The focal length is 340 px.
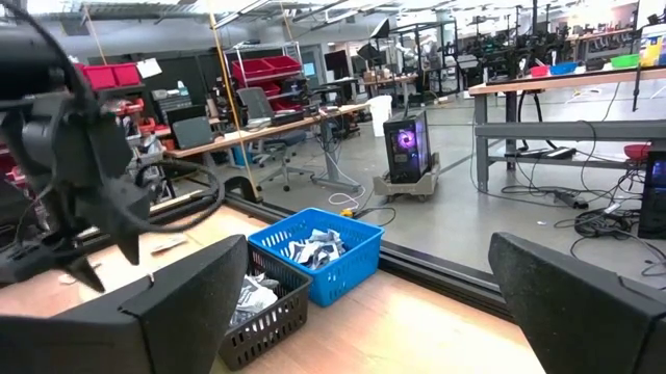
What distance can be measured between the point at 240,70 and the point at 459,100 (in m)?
2.784

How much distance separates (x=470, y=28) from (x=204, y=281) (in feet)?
15.022

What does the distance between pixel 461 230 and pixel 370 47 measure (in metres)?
2.747

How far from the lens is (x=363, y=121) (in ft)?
15.767

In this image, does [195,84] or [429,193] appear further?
[195,84]

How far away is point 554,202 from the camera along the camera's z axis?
2.092m

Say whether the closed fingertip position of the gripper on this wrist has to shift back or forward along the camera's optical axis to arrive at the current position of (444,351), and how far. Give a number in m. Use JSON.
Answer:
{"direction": "forward", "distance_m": 0.190}

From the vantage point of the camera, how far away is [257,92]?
2.747 m

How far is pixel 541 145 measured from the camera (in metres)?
2.454

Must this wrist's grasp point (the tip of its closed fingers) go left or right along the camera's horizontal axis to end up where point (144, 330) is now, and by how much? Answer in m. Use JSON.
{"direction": "left", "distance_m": 0.044}

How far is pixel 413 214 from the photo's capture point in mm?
2223

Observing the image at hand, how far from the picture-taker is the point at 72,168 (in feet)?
0.948

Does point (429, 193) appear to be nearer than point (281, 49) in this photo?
Yes

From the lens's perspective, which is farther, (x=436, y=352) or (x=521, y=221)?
(x=521, y=221)

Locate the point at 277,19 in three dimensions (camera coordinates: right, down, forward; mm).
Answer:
(-689, -2044, 4044)

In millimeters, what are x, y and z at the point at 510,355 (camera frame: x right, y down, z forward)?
(150, 143, 284)

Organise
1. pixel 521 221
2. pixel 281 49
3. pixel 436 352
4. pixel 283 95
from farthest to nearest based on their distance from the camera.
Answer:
pixel 281 49, pixel 283 95, pixel 521 221, pixel 436 352

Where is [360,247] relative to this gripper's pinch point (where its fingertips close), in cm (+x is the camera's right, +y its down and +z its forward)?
(2.0, 5.1, 28.8)

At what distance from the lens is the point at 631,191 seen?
82.16 inches

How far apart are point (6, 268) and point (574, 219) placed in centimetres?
226.7

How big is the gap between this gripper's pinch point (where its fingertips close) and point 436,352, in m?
0.243

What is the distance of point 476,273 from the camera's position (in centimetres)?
38.1

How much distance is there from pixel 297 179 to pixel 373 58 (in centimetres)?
178.1

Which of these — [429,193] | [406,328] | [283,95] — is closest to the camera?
[406,328]

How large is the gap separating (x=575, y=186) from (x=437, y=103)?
2.370 meters

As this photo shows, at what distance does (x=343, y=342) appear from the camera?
0.329m

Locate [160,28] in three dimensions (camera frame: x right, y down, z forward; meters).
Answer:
(-2.003, -1.847, 3.851)
